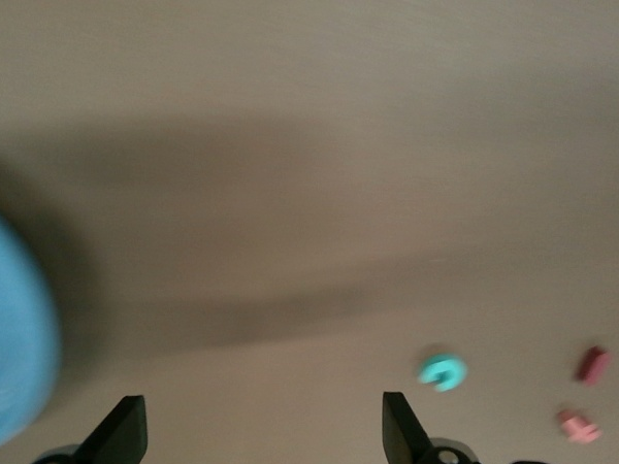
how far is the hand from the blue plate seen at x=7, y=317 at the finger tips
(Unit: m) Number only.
0.156
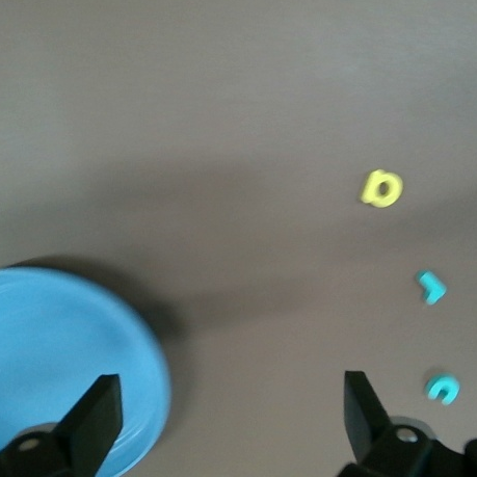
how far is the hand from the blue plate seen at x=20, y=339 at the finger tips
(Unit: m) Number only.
0.240
